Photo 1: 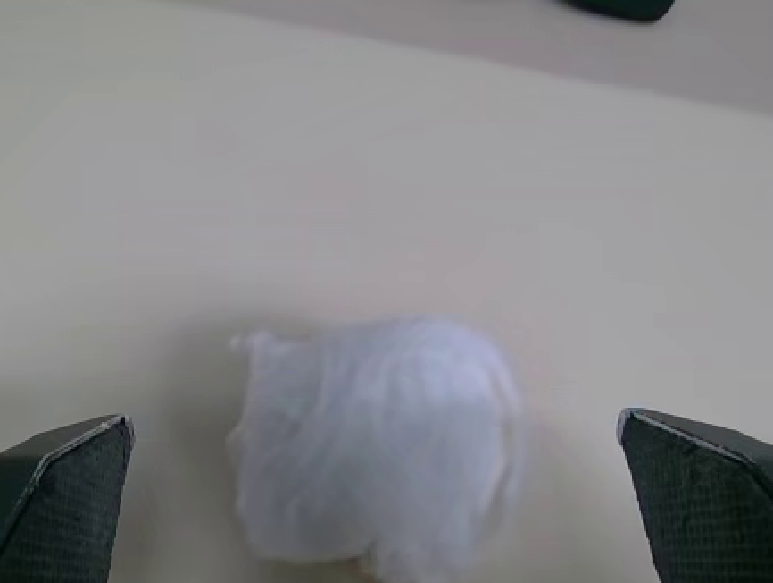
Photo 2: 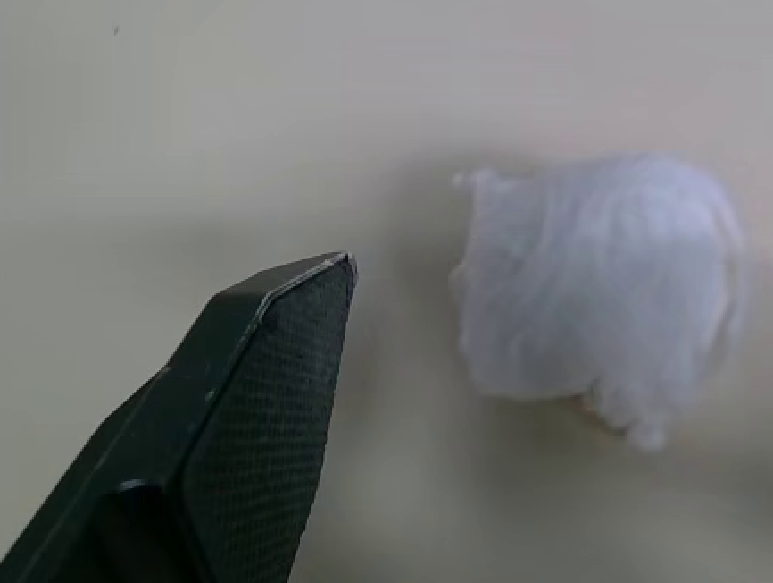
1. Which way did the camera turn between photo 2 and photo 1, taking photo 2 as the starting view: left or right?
Right
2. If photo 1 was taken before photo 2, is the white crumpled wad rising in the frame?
Yes
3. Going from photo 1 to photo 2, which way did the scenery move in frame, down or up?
Up
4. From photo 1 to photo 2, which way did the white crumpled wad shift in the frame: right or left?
Right
